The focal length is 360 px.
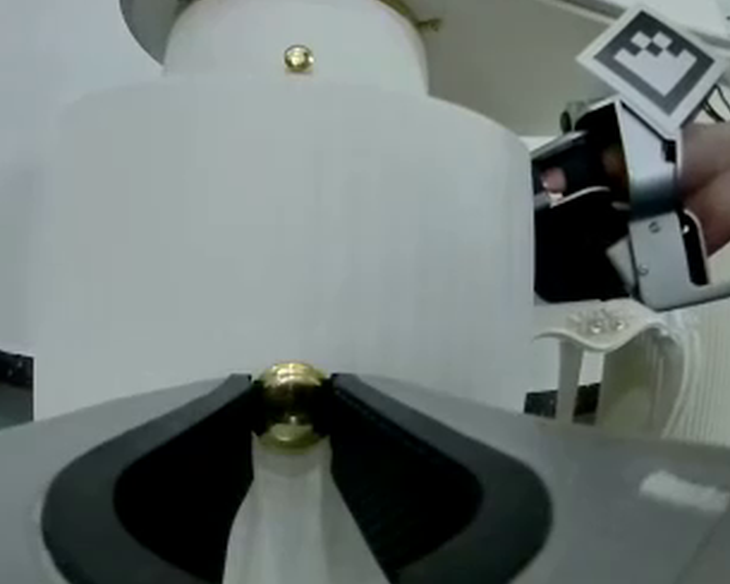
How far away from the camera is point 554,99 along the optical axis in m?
0.621

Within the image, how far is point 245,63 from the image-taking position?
279mm

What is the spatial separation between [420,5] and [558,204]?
0.356 metres

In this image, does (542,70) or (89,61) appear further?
(89,61)

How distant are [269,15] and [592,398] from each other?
1157 mm

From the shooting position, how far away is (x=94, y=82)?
2.133 ft

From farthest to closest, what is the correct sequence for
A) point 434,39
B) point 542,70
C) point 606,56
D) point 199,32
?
1. point 542,70
2. point 434,39
3. point 199,32
4. point 606,56

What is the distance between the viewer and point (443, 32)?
1.379 feet

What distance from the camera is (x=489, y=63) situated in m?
0.502

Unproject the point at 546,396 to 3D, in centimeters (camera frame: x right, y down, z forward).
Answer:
(48.8, 29.1, 96.8)

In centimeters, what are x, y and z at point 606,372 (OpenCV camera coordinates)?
(45.3, 16.6, 65.3)

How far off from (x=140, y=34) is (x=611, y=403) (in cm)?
101.5

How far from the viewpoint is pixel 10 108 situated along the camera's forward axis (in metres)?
0.596

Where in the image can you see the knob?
(295, 403)

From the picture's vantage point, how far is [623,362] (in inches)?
23.42

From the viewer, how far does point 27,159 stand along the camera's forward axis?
62.8cm

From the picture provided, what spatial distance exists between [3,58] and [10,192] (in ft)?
1.425
